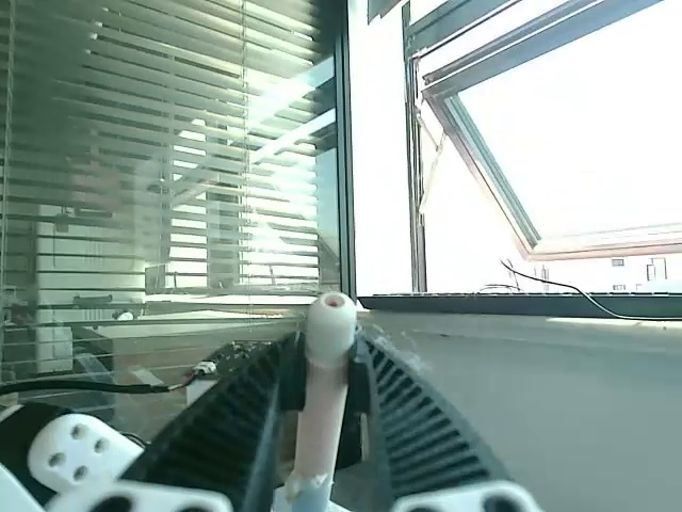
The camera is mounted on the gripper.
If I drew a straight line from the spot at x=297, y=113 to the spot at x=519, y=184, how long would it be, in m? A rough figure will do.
approx. 0.40 metres
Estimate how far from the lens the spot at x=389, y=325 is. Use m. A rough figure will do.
approx. 0.82 metres
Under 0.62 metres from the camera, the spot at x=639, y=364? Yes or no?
yes
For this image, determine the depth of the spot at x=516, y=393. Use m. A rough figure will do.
approx. 0.61 metres
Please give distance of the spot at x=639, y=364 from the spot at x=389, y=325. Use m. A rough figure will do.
approx. 0.40 metres
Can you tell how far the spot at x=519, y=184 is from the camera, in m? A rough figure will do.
approx. 0.78 metres
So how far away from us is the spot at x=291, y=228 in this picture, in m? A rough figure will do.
approx. 0.85 metres
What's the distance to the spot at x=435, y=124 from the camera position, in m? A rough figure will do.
approx. 0.85 metres
